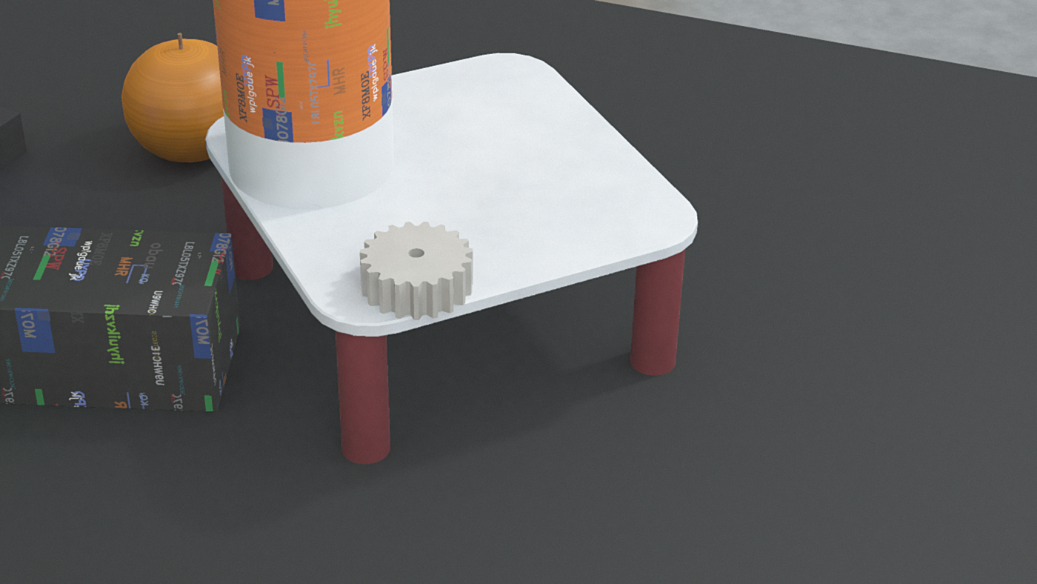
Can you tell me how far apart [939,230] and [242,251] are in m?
0.417

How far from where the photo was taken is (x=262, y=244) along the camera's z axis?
1026 millimetres

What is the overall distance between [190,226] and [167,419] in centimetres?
17.9

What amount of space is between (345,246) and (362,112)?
0.069 metres

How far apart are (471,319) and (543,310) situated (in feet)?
0.135

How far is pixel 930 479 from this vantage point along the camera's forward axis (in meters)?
0.908

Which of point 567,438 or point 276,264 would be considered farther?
point 276,264

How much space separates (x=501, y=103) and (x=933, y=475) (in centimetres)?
31.6

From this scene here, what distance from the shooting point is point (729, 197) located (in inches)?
43.88

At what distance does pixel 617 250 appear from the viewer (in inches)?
35.56

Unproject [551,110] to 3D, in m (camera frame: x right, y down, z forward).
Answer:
(0.019, -0.102, 1.013)

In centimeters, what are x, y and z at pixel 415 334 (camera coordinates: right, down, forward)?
(-5.7, 2.4, 99.7)

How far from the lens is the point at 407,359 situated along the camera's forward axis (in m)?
0.980

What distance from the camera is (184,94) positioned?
3.570ft

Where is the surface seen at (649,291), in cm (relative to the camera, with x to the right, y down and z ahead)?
(6.8, 0.0, 94.0)

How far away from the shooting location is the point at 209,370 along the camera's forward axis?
0.924 m

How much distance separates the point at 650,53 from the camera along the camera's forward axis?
4.139ft

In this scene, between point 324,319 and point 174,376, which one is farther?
point 174,376

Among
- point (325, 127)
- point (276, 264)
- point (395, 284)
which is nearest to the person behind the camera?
point (395, 284)

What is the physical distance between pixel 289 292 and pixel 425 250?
184 millimetres

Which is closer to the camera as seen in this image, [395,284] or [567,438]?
[395,284]

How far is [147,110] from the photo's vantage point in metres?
1.093

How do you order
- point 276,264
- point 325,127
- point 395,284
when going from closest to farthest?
point 395,284 < point 325,127 < point 276,264
